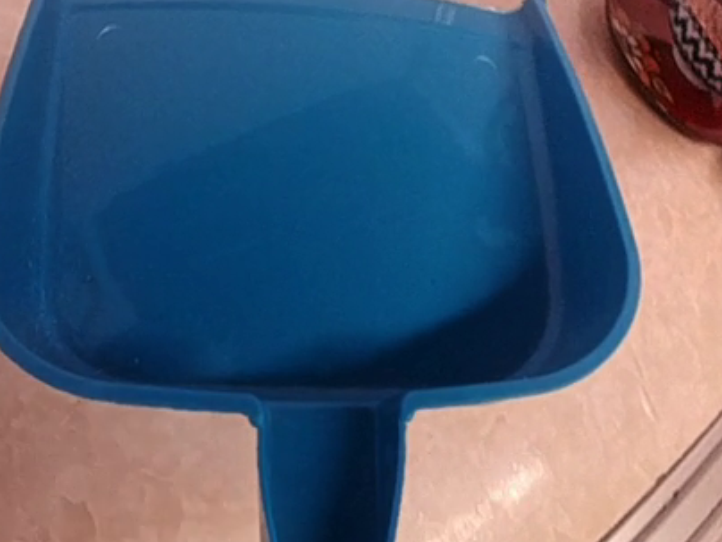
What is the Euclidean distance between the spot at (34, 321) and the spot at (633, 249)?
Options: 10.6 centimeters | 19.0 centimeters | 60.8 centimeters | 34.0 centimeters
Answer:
10.6 centimeters
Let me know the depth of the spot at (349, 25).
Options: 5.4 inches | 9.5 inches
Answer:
5.4 inches
